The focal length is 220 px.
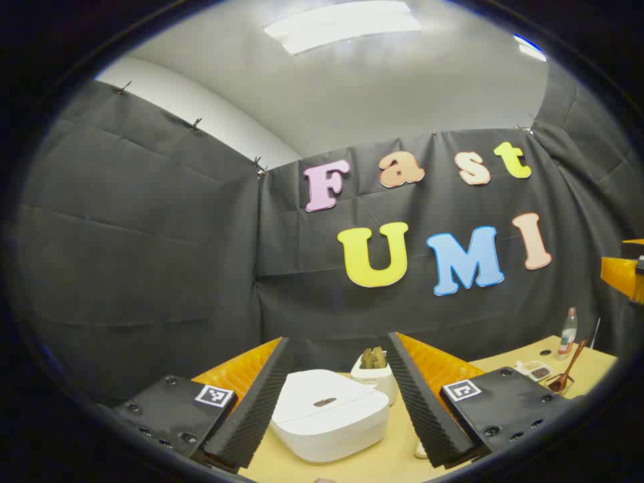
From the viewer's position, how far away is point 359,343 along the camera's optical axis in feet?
2.958

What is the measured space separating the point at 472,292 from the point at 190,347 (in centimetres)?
130.1

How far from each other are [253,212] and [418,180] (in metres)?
1.050

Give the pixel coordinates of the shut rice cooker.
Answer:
[329, 414]

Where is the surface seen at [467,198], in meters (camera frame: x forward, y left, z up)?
(0.889, -0.734, 0.257)

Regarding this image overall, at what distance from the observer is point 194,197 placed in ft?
3.182

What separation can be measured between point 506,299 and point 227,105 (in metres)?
3.292

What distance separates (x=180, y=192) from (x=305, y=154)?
267.9 cm

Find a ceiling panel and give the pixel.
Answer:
(341, 25)

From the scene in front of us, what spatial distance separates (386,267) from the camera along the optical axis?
0.976 meters

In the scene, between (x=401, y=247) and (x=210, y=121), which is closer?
(x=401, y=247)

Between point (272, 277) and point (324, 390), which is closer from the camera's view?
point (324, 390)

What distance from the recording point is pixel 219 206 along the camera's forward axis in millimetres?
1120

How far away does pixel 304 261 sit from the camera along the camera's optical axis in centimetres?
114.8

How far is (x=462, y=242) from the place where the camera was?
849 millimetres

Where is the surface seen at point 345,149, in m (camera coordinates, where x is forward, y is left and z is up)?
(1.300, -0.152, 0.698)

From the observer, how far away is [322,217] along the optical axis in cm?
119.7

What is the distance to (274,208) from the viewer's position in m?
1.365

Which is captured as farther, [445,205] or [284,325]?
[284,325]
